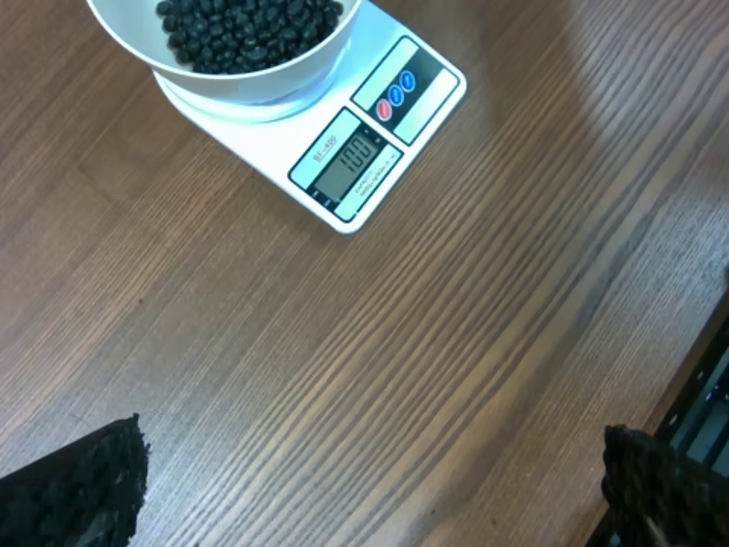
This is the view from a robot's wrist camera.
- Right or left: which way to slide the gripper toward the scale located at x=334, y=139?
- It's left for the scale located at x=334, y=139.
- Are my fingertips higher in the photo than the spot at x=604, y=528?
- Yes.
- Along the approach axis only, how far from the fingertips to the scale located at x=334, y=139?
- Around 11.0 in forward.
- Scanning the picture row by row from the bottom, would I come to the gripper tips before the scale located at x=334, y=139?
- Yes.
